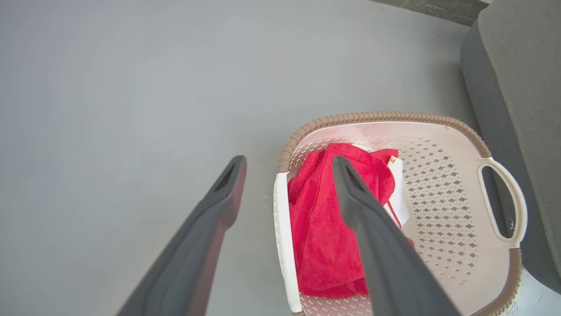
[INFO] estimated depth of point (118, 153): 30.8 centimeters
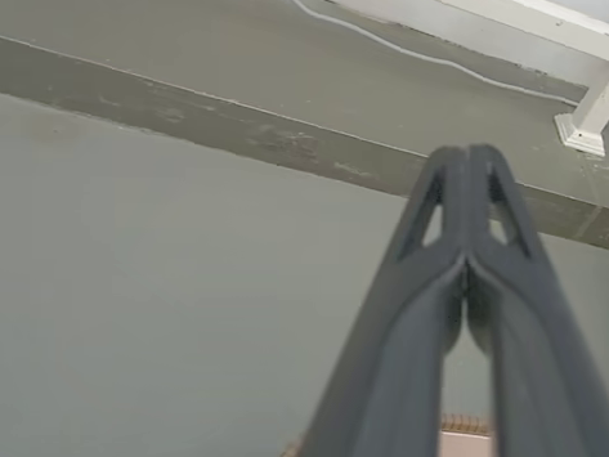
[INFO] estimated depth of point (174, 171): 76.1 centimeters
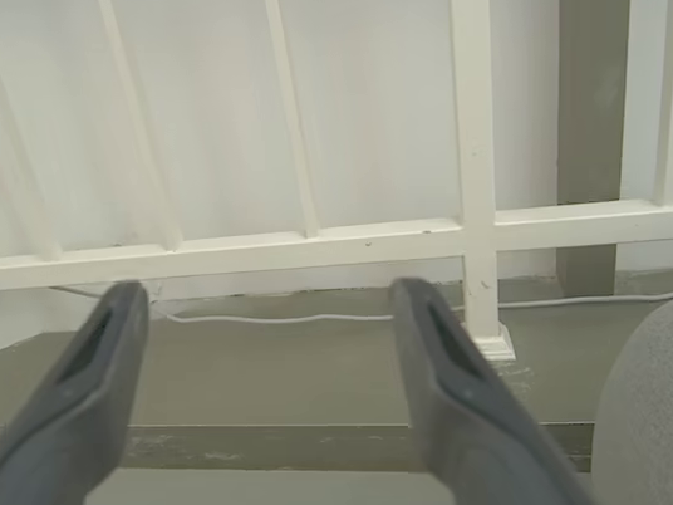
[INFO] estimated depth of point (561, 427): 70.1 centimeters
